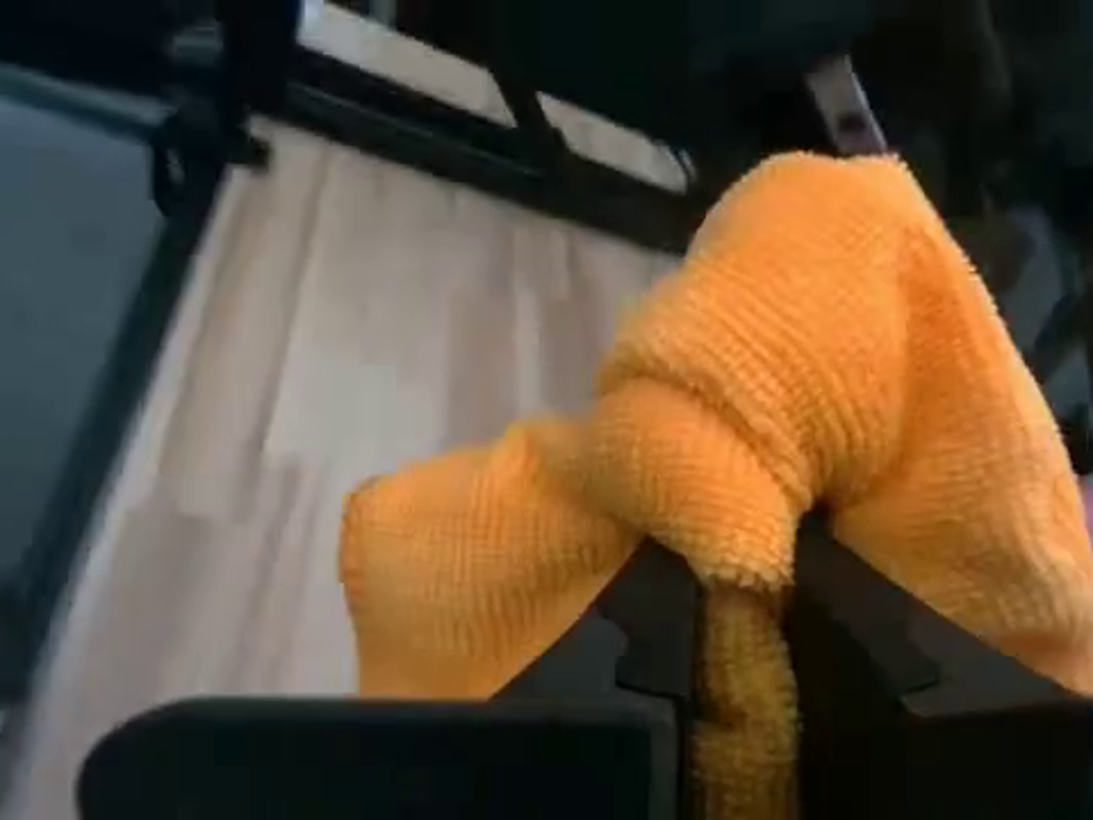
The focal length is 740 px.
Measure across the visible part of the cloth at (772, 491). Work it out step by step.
Real span ≈ 10.7 cm
Opposite edges: (358, 655), (1036, 388)
Span in pixels = √((1036 − 358)² + (655 − 388)²) = 729 px
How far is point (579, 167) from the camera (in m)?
0.628
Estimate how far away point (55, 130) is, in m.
0.415
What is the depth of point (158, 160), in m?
0.438
